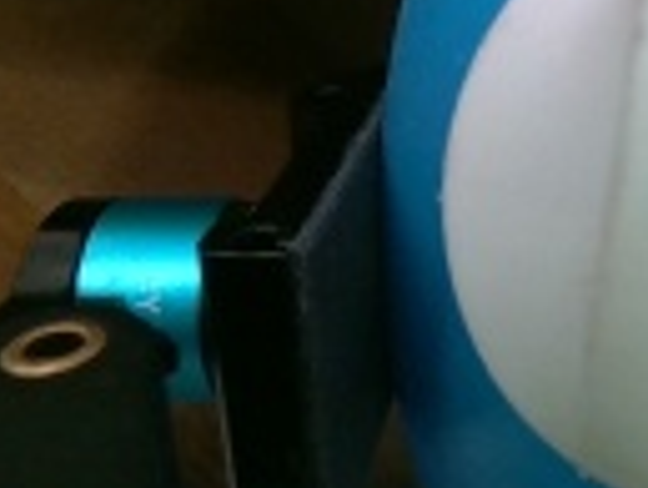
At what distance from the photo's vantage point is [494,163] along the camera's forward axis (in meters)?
0.070

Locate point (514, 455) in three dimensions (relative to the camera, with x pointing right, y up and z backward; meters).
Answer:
(0.015, -0.017, -0.088)

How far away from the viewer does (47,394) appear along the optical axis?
73 mm

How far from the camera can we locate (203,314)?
8.4cm

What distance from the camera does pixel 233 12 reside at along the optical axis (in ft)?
0.801

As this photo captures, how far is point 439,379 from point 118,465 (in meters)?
0.032

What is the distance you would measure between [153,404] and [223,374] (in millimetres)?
12

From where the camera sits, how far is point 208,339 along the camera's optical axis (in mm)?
84

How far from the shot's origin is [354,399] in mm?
90

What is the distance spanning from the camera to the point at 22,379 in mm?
74

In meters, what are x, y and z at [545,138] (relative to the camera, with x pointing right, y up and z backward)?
(0.014, 0.007, -0.068)

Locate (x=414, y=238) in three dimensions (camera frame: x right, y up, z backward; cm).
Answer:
(0.8, 0.0, -9.0)

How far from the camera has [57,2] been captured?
195 mm

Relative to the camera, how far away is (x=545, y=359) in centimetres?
7.1

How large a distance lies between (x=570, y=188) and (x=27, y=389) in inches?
1.37
